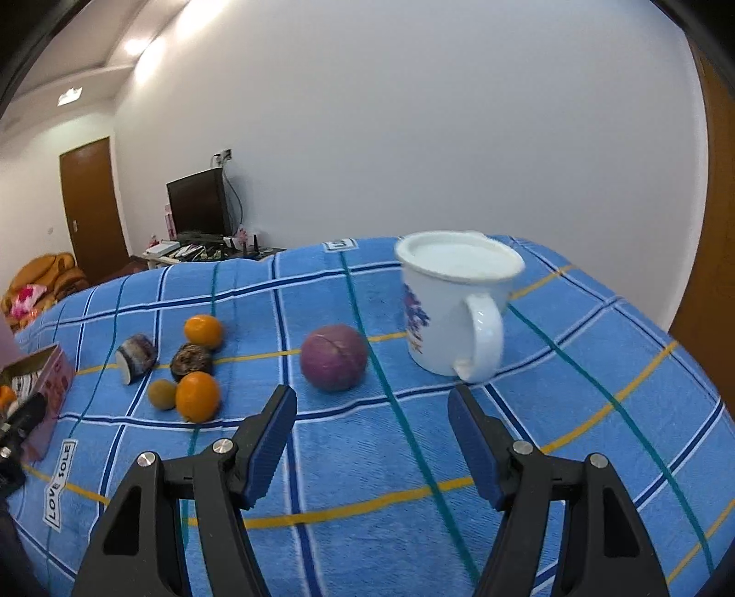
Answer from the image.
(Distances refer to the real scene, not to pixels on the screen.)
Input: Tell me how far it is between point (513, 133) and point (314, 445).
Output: About 1.126 metres.
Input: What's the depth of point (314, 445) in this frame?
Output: About 0.170 metres.
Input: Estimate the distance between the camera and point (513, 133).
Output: About 0.782 metres.
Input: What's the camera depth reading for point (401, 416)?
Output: About 0.188 metres.
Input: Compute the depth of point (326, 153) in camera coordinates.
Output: About 1.159 metres.
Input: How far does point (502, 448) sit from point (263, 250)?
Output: About 1.648 metres.
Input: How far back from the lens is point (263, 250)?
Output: About 1.522 metres.
